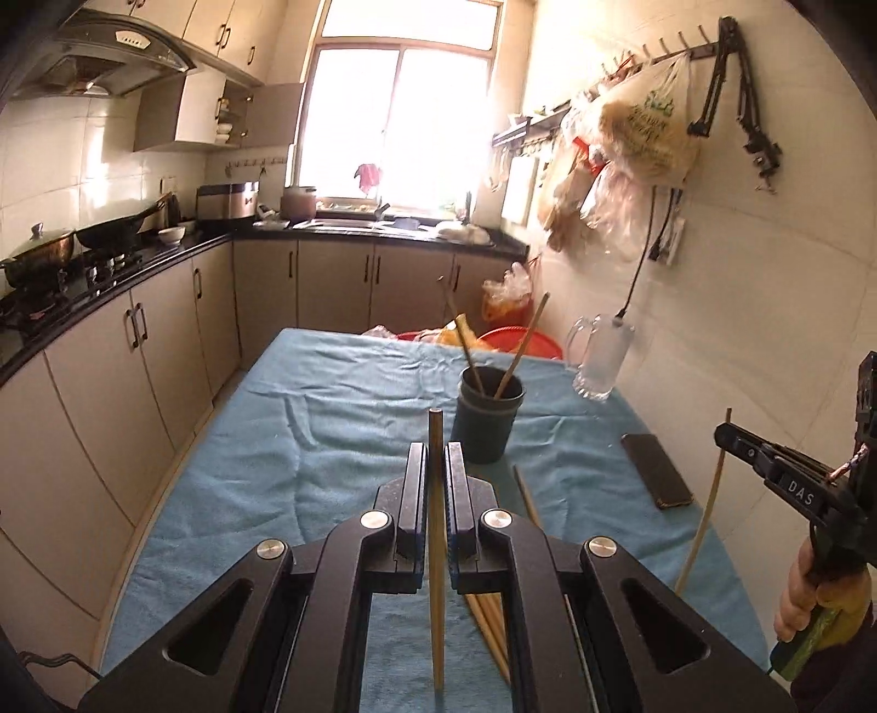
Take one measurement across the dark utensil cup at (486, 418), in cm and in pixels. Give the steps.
True span ≈ 12.6 cm
Edge pixels: (479, 463), (495, 367)
Span in pixels = sqrt((495 - 479)^2 + (463 - 367)^2) = 97 px
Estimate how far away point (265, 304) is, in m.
1.538
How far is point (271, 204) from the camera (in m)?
1.745
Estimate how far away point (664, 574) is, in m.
0.270
